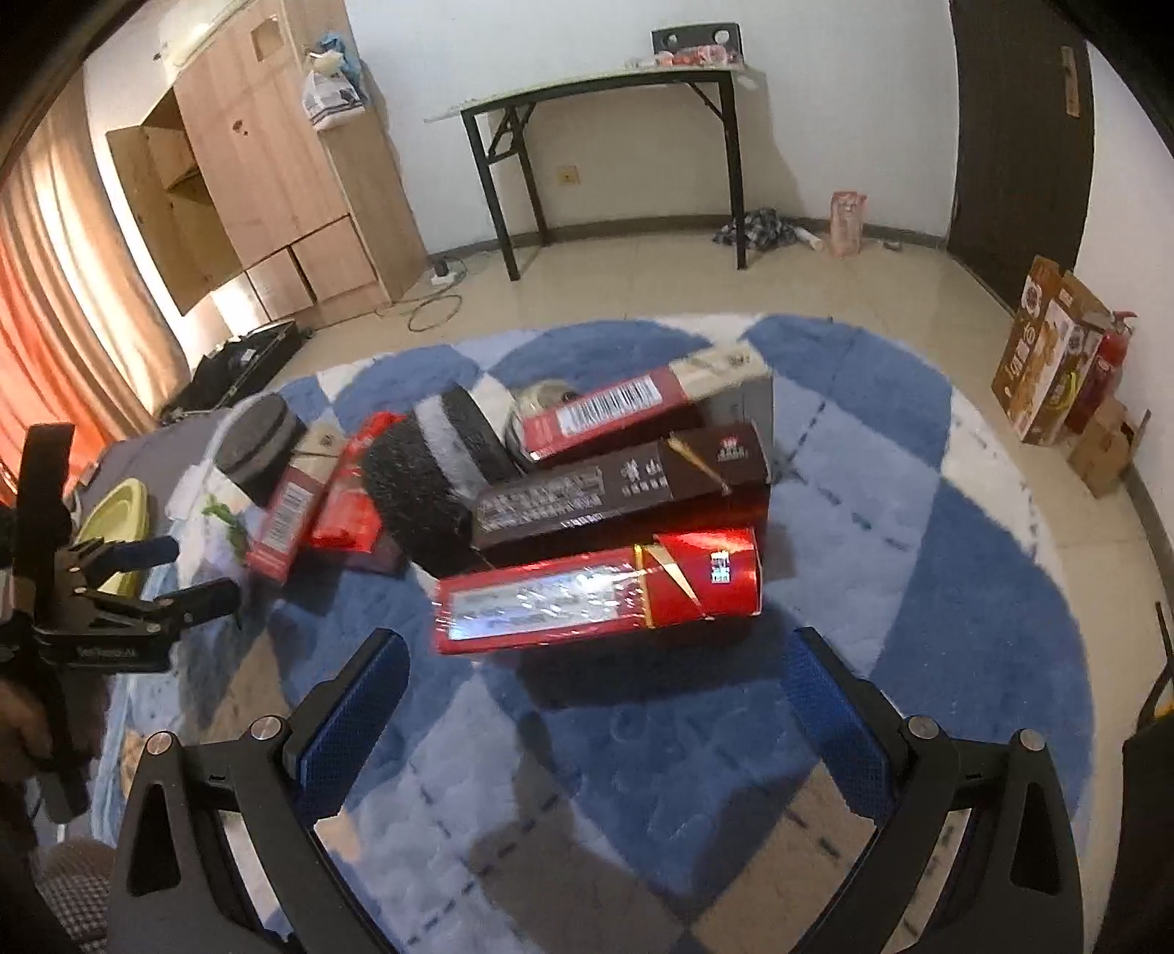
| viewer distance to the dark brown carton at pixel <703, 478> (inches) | 5 |
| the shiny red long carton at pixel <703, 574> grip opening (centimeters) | 2 |
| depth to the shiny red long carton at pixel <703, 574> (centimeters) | 11 |
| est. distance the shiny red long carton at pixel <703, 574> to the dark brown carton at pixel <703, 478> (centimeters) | 3 |
